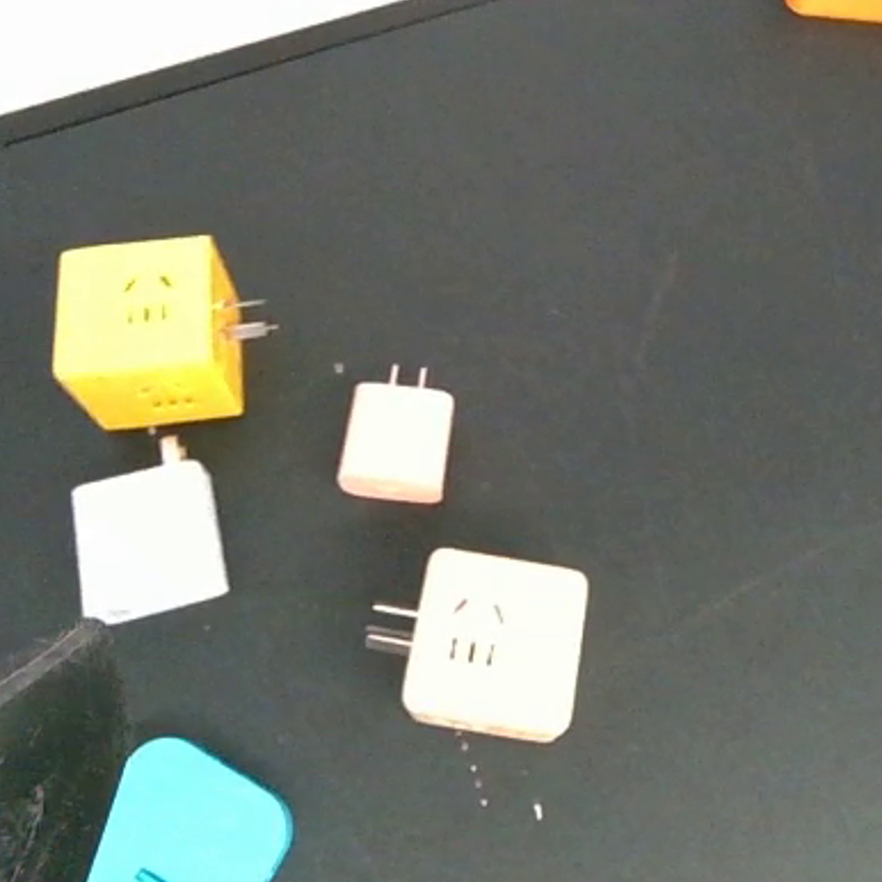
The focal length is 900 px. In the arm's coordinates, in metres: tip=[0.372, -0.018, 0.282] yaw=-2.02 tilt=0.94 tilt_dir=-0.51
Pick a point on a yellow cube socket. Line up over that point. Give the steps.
Yellow cube socket: pixel (145, 332)
Going straight down, the gripper lands at: (485, 808)
Gap right in the picture: about -0.138 m
Gap up in the picture: about 0.163 m
Picture right, in the arm's axes = (cos(yaw), sin(yaw)) = (cos(-2.02), sin(-2.02)) = (-0.434, -0.901)
Picture up, in the arm's axes = (-sin(yaw), cos(yaw)) = (0.901, -0.434)
Move = gap right * picture right + gap up * picture up = -0.138 * (-0.434, -0.901) + 0.163 * (0.901, -0.434) = (0.207, 0.054) m
New position = tip + move = (0.372, -0.018) + (0.207, 0.054) = (0.579, 0.036) m
Distance to move = sqrt(0.207^2 + 0.054^2) = 0.214 m
Lined up already (within 0.02 m)? 0.214 >= 0.02, so no
